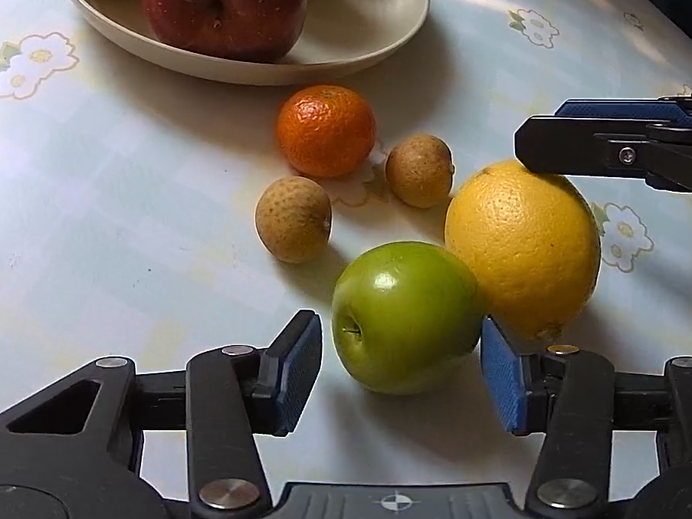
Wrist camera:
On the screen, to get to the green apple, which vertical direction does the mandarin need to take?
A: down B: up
A: down
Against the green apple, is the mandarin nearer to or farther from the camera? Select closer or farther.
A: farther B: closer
A: farther
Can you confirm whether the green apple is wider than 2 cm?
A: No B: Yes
B: Yes
